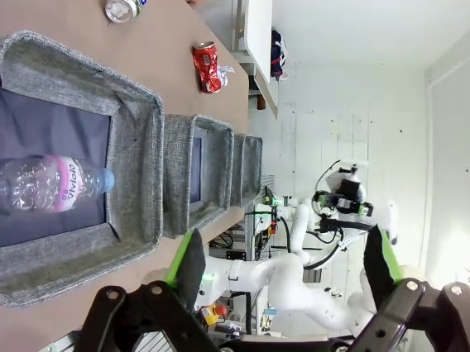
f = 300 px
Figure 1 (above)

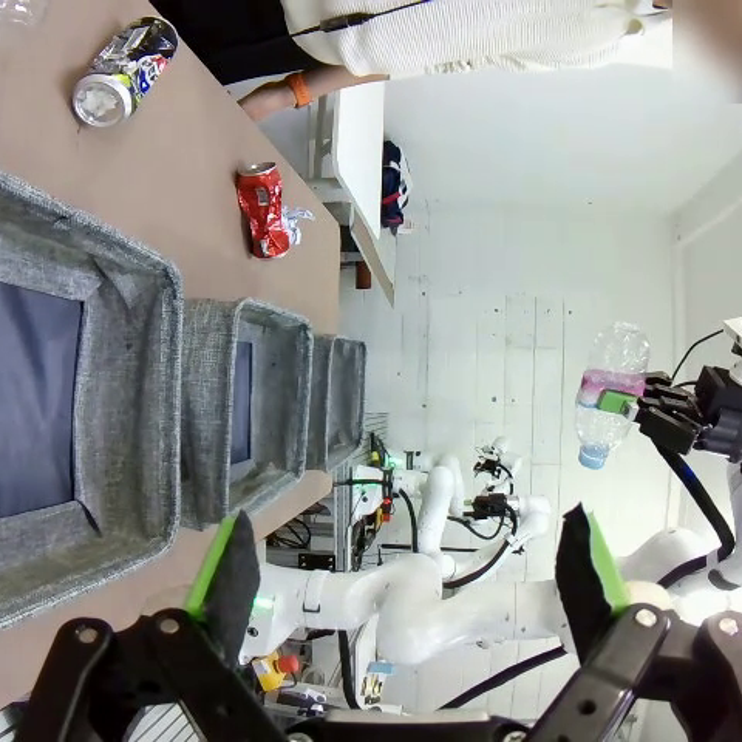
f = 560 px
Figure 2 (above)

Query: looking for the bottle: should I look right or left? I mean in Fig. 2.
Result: right
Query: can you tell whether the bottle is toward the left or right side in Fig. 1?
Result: left
